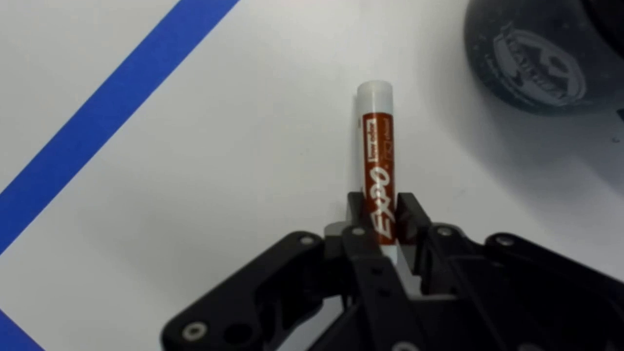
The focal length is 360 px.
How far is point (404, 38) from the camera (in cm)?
19.4
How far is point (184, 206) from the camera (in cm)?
20.5
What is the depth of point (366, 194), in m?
0.173
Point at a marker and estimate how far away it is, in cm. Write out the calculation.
Pixel: (373, 100)
Edge pixels: (362, 172), (394, 172)
Span in pixels = 394 − 362 = 32 px
Physical span ≈ 1.5 cm
Distance = focal length × physical span / span in pixels = 360 × 1.5 / 32 = 16.9 cm
